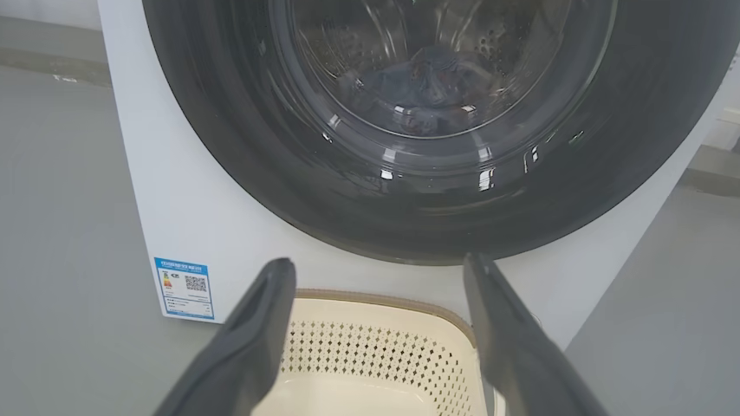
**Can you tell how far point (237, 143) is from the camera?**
398mm

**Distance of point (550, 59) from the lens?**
382mm

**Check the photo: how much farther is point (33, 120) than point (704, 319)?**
146mm

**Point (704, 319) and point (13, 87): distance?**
1598mm

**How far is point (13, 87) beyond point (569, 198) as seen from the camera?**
614mm

